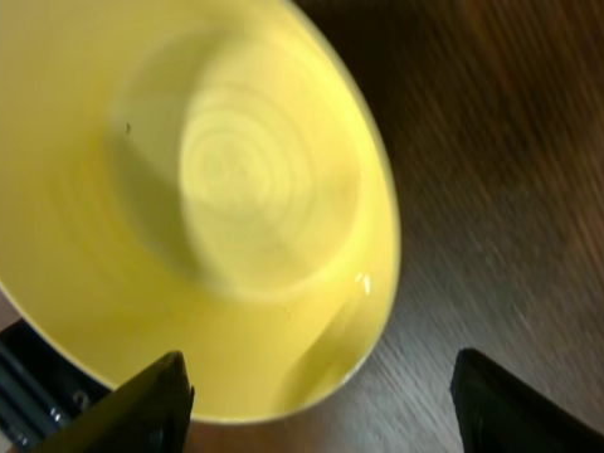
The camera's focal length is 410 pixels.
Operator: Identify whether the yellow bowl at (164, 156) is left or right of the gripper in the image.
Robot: For the yellow bowl at (164, 156), it's left.
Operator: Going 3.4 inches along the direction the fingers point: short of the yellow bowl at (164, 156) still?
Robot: no
